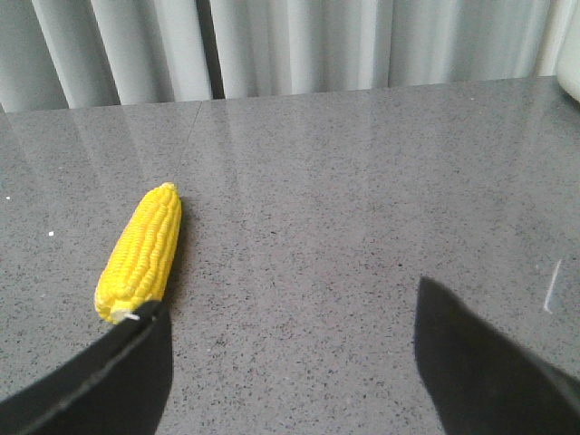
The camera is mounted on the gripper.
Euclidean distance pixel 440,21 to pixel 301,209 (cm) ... 41.3
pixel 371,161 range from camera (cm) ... 54.4
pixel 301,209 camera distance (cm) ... 47.3
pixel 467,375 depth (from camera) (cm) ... 8.8
